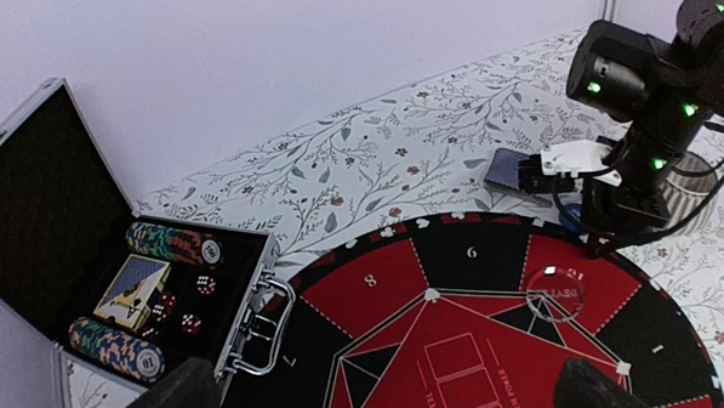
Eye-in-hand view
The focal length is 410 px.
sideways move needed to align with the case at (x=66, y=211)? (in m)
left 0.345
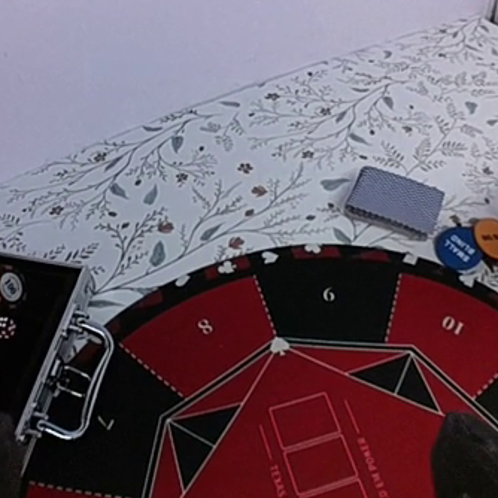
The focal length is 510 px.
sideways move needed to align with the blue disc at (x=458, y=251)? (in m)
right 0.222
